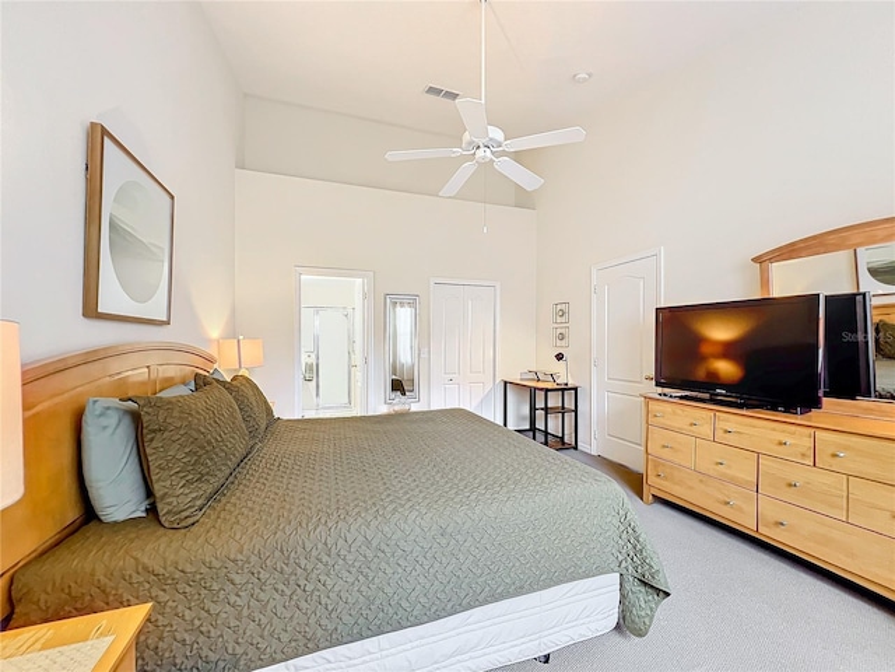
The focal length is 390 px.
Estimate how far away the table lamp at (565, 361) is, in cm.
476.2
